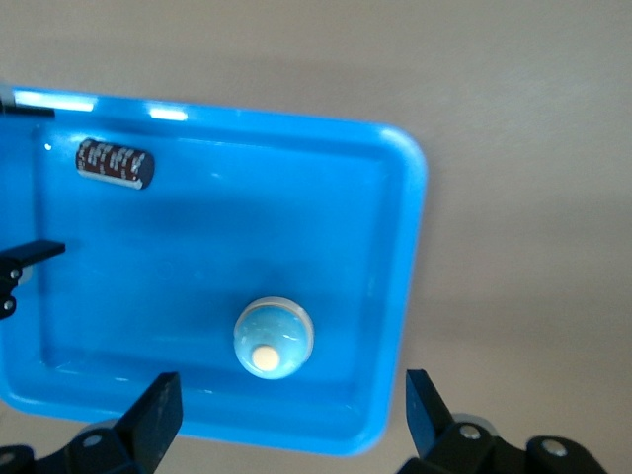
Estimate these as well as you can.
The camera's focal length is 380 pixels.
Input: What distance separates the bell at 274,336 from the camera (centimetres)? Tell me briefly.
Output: The camera is separated from the bell at 274,336 by 28.6 cm.
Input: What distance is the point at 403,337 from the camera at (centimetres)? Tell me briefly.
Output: In this image, the depth of the point at 403,337 is roughly 31.9 cm.
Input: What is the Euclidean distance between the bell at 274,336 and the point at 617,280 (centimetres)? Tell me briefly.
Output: Straight-line distance, the bell at 274,336 to the point at 617,280: 27.3 cm.
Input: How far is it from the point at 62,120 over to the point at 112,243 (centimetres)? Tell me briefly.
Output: The point at 62,120 and the point at 112,243 sit about 10.1 cm from each other.
